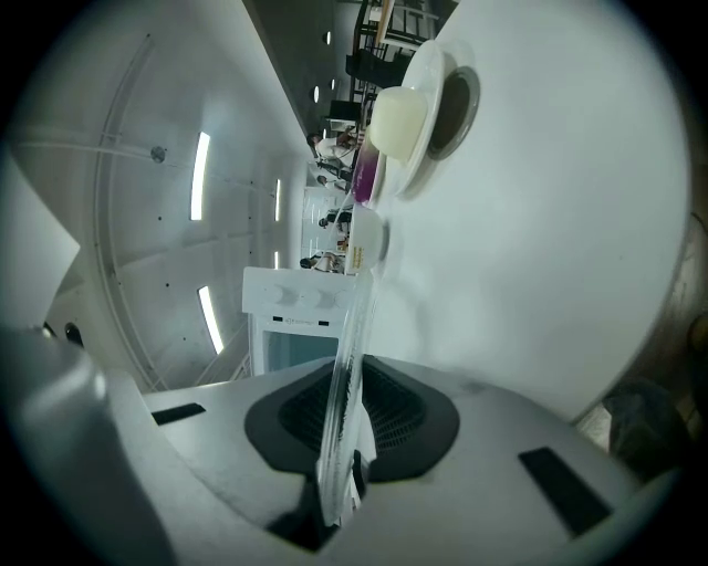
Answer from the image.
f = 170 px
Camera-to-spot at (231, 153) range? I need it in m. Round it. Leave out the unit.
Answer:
2.5
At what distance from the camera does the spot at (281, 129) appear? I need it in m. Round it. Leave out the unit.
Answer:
2.9
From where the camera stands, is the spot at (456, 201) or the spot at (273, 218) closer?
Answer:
spot at (456, 201)
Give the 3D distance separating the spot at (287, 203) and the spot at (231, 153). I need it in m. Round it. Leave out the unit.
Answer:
2.5
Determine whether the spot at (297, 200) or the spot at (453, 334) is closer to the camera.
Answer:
spot at (453, 334)
